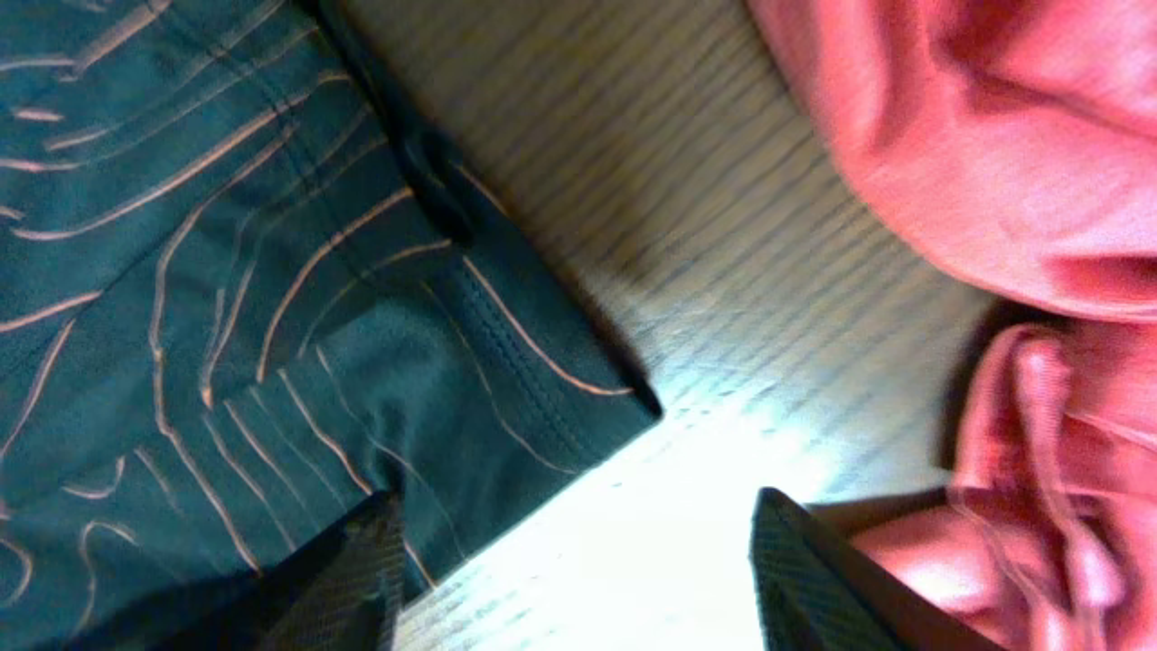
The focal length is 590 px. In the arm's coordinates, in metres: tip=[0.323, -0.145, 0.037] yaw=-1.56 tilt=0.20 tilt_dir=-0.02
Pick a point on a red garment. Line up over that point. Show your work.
Red garment: pixel (982, 100)
Spot straight below the gripper: (572, 437)
Gap right in the image ≈ 0.068 m
Gap up in the image ≈ 0.069 m
Image right, in the arm's axes = (cos(yaw), sin(yaw)) = (cos(-1.56), sin(-1.56)) = (0.011, -1.000)
Image up, in the arm's axes = (-sin(yaw), cos(yaw)) = (1.000, 0.011)
Move = gap right × image right + gap up × image up = 0.068 × (0.011, -1.000) + 0.069 × (1.000, 0.011) = (0.070, -0.067) m
Target = tip + move = (0.323, -0.145) + (0.070, -0.067) = (0.393, -0.212) m
Length of the move = √(0.070² + (-0.067)²) = 0.097 m
Lined up before the move (within 0.02 m)? 0.097 ≥ 0.02, so no
